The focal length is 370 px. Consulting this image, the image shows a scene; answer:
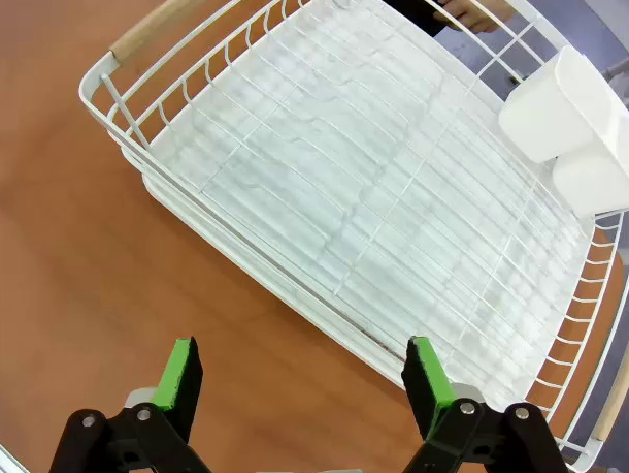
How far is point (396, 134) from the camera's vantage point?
13.48 inches

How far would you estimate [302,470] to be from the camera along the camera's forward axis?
0.29 meters

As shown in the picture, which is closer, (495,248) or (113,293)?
(113,293)

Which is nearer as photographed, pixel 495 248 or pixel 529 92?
pixel 529 92

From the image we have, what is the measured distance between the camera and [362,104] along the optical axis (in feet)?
1.12

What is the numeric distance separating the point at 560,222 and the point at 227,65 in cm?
40.3

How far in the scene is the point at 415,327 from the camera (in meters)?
0.32

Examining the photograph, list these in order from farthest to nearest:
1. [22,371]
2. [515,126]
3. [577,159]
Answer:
1. [515,126]
2. [577,159]
3. [22,371]

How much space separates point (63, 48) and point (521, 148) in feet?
1.66

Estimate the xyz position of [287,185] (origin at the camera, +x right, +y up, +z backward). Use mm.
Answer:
(-23, 44, -316)

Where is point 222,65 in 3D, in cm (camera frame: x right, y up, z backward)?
(-8.8, 16.4, -32.6)

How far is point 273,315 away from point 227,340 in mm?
44

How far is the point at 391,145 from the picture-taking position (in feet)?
1.11

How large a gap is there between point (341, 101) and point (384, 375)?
253mm

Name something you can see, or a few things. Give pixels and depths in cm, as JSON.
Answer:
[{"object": "dish rack", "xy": [325, 188], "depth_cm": 32.2}, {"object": "white cutlery cup", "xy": [568, 122], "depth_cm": 26.4}]

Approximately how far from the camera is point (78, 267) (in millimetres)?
276

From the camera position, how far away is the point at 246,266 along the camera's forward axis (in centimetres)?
29.9

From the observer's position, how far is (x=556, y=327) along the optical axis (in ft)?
1.17
